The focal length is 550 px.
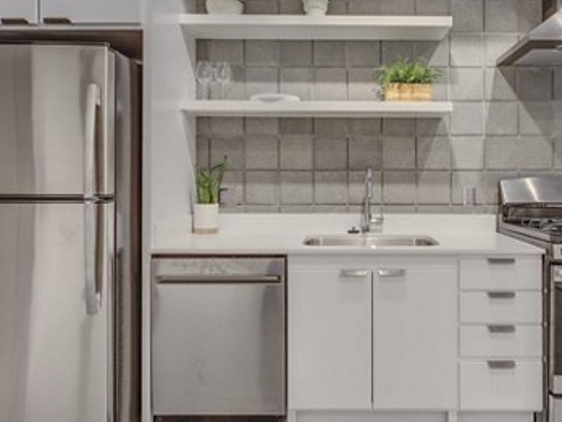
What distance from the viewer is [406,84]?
2.81m

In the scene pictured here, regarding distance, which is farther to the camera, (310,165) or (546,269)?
(310,165)

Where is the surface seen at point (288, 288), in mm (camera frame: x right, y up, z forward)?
(41, -343, 2503)

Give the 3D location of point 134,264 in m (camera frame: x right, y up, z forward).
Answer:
(-0.63, -0.23, 2.57)

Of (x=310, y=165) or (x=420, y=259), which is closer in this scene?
(x=420, y=259)

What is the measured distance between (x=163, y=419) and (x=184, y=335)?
0.41 metres

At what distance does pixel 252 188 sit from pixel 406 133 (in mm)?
940

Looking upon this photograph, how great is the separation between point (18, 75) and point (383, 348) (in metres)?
1.88

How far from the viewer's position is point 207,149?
3235 millimetres

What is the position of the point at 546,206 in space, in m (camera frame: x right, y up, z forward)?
(1.49, 0.02, 2.92)

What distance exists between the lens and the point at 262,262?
2505 millimetres

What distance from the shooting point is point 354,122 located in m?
3.11

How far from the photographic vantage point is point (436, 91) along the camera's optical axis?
10.0ft

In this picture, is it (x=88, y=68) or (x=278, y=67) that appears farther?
(x=278, y=67)

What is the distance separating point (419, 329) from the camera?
7.96 ft

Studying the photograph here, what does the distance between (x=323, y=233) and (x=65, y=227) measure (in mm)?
1326

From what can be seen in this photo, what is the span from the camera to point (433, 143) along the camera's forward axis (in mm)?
3072

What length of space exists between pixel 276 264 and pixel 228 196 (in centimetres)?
85

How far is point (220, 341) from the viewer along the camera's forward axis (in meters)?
2.55

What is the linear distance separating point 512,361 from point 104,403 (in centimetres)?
174

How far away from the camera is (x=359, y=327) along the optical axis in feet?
8.09
